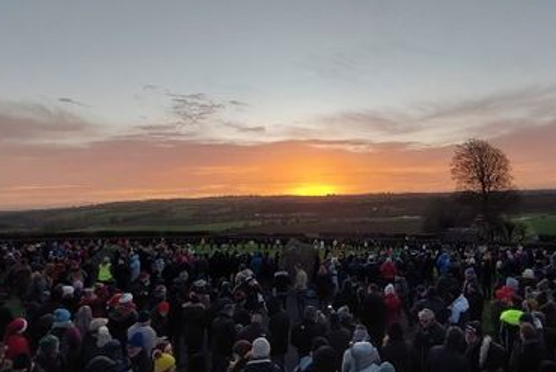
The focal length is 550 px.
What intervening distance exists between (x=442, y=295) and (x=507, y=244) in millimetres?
27914

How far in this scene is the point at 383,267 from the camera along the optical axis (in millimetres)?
17640

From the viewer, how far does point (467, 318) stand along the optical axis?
1093 cm

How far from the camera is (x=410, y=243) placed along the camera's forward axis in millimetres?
42489

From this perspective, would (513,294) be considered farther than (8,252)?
No

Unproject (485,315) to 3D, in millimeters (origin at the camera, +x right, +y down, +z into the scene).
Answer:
(6918, 4313, 17540)

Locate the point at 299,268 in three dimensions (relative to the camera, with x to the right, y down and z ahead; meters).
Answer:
(0.80, 3.06, 19.95)

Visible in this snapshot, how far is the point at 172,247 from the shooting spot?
3134cm

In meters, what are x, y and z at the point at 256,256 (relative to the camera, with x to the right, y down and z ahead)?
(-0.79, 2.77, 21.24)

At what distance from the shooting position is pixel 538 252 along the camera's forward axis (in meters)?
27.2

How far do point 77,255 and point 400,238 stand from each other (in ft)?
98.9

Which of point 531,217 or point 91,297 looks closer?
point 91,297

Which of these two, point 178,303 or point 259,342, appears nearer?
point 259,342

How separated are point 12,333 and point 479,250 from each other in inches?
974

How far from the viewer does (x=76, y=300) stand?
12.1 meters

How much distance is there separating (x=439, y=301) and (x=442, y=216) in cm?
5125

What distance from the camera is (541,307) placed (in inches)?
386

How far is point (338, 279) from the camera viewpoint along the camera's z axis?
19.5 m

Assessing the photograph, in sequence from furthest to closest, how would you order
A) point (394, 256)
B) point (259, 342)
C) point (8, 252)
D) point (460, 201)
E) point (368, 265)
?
point (460, 201), point (8, 252), point (394, 256), point (368, 265), point (259, 342)

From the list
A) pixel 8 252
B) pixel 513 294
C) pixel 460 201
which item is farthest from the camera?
pixel 460 201

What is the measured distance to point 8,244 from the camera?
38878mm

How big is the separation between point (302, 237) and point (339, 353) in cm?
4557

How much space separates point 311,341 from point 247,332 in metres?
1.07
